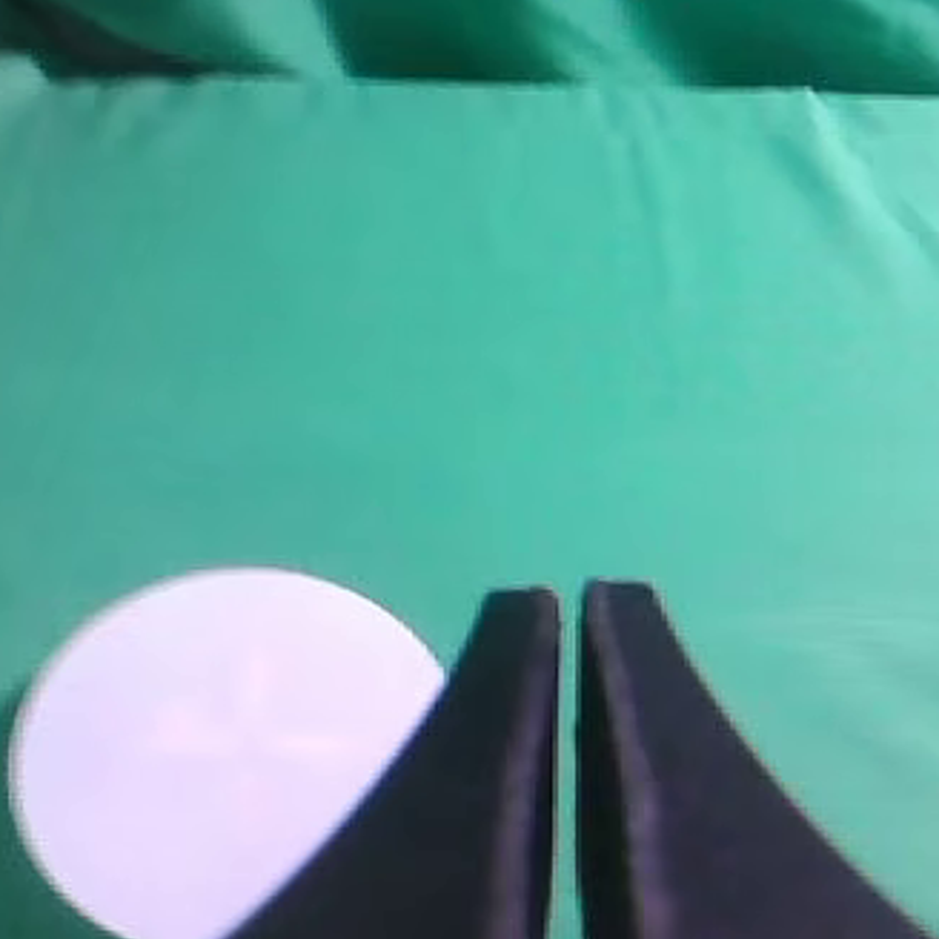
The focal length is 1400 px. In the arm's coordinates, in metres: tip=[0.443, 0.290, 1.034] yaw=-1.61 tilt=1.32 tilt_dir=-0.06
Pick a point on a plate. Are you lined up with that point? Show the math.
Plate: pixel (213, 748)
Going straight down, the gripper lands: below the image
Offset right in the image ≈ -0.078 m
Offset up in the image ≈ 0.164 m
Image right, in the arm's axes = (cos(yaw), sin(yaw)) = (cos(-1.61), sin(-1.61)) = (-0.039, -0.999)
Image up, in the arm's axes = (-sin(yaw), cos(yaw)) = (0.999, -0.039)
Move = offset right × image right + offset up × image up = -0.078 × (-0.039, -0.999) + 0.164 × (0.999, -0.039) = (0.167, 0.072) m
Target = tip + move = (0.443, 0.290) + (0.167, 0.072) = (0.610, 0.362) m
Length of the move = √(0.167² + 0.072²) = 0.182 m
Lined up (within 0.02 m)? 0.182 ≥ 0.02, so no
